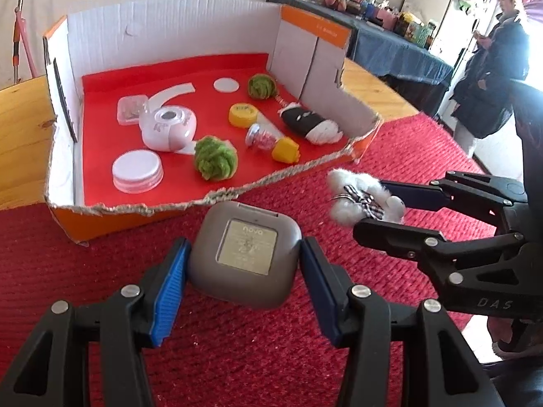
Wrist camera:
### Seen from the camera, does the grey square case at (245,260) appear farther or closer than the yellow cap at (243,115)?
closer

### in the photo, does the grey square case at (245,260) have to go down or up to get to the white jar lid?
up

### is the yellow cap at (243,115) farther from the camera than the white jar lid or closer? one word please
farther

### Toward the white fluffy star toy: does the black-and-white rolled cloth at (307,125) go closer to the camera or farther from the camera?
closer

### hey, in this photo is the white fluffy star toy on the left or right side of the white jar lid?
right

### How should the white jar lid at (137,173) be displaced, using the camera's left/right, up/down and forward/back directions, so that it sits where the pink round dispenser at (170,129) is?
17 mm right; 36 mm up; 26 mm forward

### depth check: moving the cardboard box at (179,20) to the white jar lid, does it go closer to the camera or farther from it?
closer

